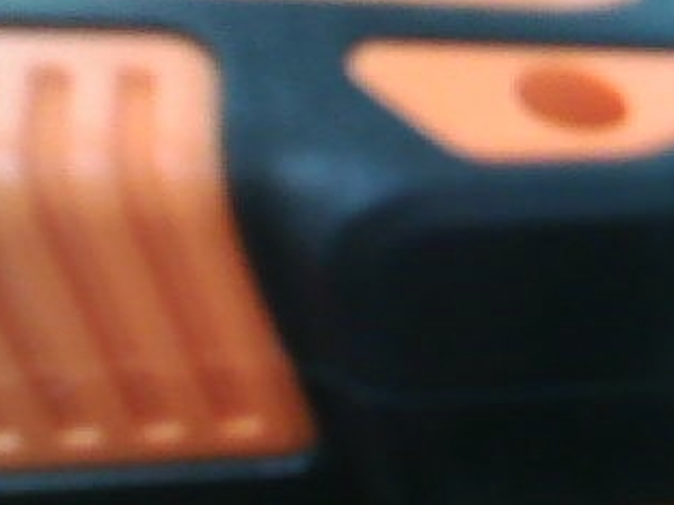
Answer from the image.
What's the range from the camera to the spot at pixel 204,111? 0.052 m.
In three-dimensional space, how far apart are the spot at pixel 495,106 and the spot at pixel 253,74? 0.012 m.
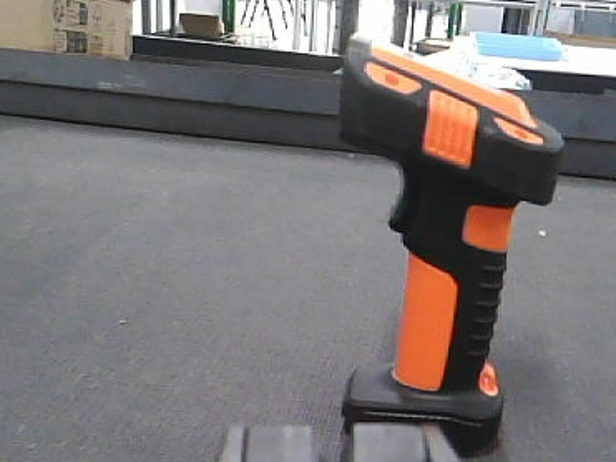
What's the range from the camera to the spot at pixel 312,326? 0.504 m.
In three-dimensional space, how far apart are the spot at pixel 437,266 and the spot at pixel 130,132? 0.662 m.
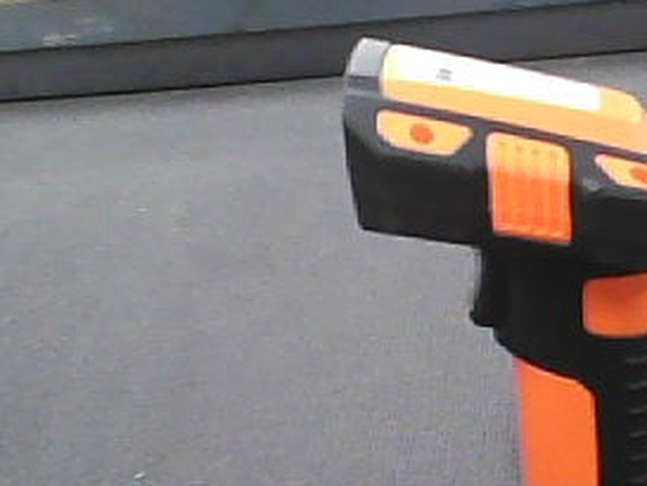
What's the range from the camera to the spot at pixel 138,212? 0.724 m.
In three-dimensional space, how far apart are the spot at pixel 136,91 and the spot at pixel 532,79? 0.654 m.
